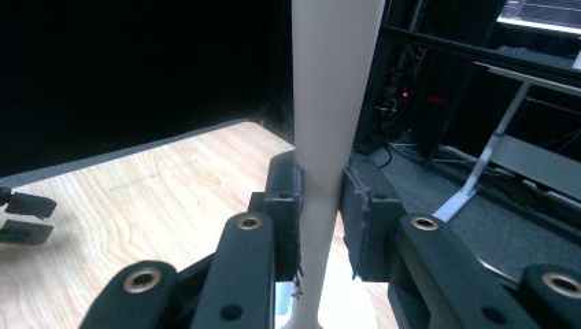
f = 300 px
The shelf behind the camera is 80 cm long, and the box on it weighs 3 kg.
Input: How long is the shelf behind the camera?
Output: The shelf behind the camera is 80 cm long.
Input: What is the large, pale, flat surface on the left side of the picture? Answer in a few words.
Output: A wood-grain tabletop
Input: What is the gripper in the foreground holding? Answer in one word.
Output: Pole
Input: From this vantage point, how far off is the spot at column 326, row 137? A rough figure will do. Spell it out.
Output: Three inches.
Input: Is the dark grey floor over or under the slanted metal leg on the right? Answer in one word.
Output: Under
